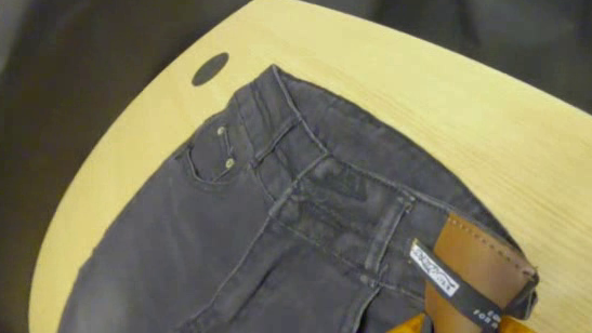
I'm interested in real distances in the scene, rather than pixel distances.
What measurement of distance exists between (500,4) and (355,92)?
61.4 centimetres

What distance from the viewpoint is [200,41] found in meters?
0.542

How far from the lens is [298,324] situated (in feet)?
0.554

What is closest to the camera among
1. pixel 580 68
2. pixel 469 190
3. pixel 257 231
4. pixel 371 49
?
pixel 469 190

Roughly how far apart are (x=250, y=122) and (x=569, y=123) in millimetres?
240

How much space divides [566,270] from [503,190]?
0.200 ft

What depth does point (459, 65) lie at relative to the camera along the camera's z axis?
0.230 meters

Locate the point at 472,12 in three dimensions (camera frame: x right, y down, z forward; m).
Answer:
(0.372, -0.424, 0.669)

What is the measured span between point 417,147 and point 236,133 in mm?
160

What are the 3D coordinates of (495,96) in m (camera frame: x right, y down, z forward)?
(0.127, -0.055, 0.197)

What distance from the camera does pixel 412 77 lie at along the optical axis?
0.804 ft

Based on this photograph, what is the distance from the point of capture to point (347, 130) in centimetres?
22.7

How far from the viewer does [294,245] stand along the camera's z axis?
0.649ft

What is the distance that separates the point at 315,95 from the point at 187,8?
423mm

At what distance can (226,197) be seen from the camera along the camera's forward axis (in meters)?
0.254

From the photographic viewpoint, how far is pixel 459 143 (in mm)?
192

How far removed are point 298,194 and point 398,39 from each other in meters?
0.182

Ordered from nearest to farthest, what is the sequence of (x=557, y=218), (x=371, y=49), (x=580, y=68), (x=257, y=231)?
1. (x=557, y=218)
2. (x=257, y=231)
3. (x=371, y=49)
4. (x=580, y=68)

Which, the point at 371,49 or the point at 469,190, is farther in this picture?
the point at 371,49

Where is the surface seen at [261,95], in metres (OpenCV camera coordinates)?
(-0.035, -0.070, 0.311)

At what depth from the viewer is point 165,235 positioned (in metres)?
0.277

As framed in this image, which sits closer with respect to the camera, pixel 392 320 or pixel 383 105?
pixel 392 320

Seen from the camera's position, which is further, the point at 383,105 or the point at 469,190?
the point at 383,105
